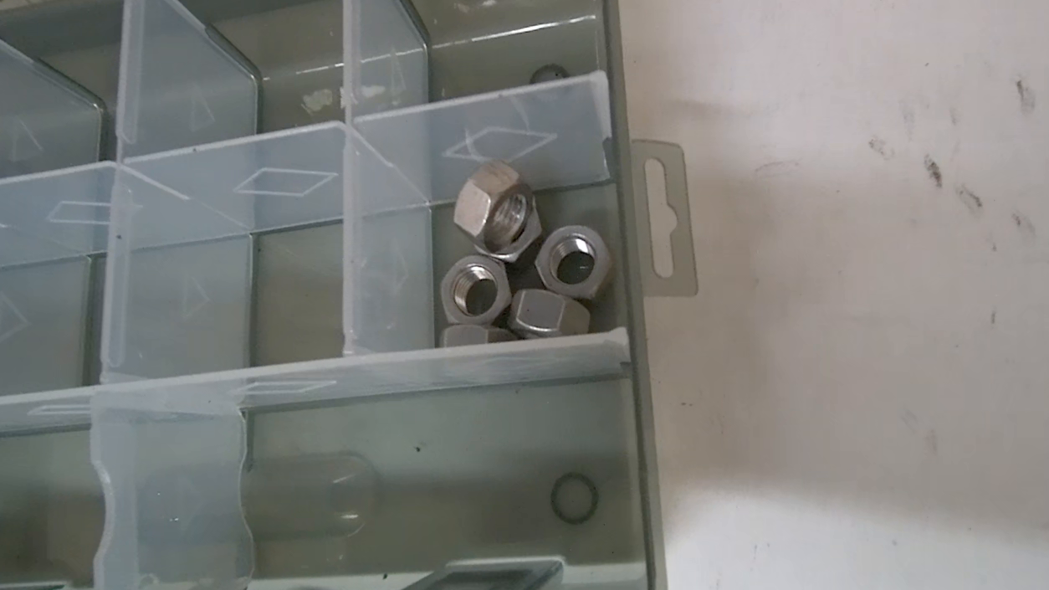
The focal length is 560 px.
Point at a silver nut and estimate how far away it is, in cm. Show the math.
Position in the image: (548, 312)
Opposite edges: (512, 313), (589, 313)
Span in pixels = 589 - 512 = 77 px
True span ≈ 2.5 cm
Distance = focal length · true span / span in pixels = 560 · 2.5 / 77 = 18.2 cm
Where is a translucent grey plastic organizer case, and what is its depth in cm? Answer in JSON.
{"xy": [174, 434], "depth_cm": 17.5}
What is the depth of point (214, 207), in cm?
19.1
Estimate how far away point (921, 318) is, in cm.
17.9
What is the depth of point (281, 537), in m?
0.200
